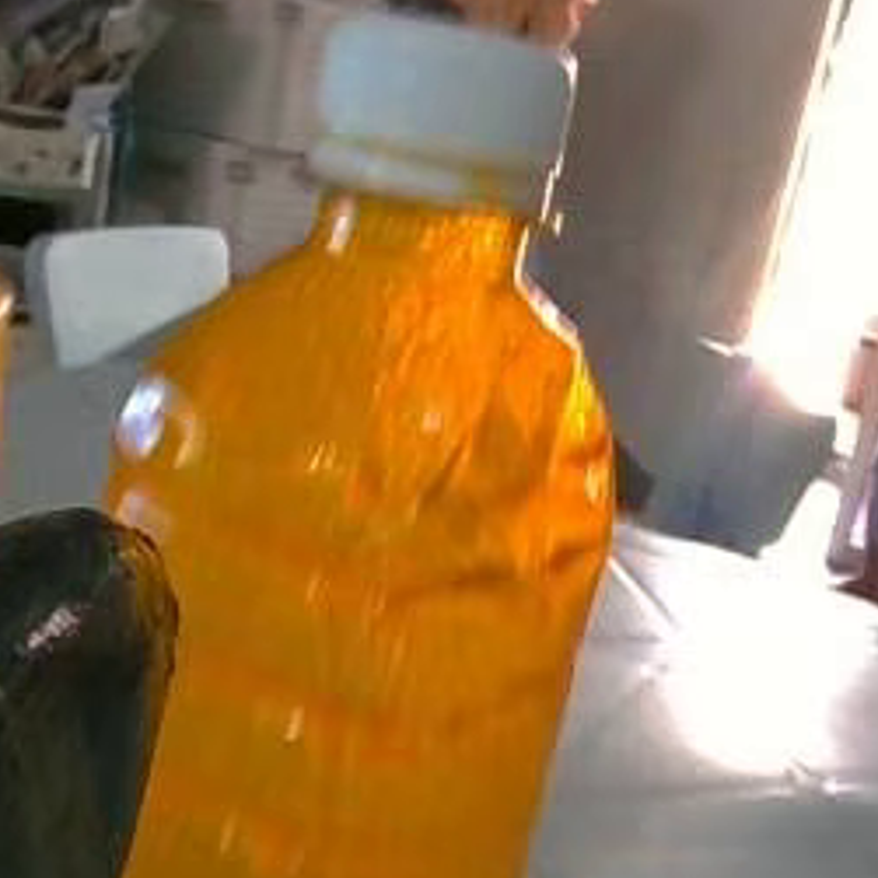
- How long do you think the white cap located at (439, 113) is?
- 2.8 centimeters
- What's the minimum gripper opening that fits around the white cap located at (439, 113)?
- 1.9 centimeters
